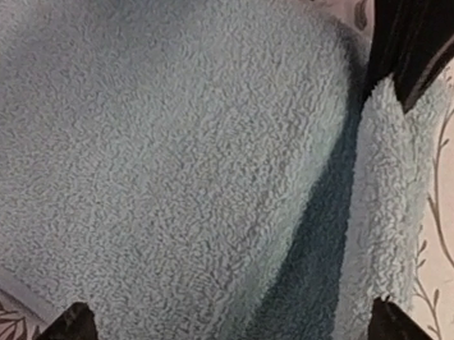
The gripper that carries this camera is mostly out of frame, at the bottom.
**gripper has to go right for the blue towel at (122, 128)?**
no

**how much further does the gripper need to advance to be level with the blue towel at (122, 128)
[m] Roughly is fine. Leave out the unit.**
0.07

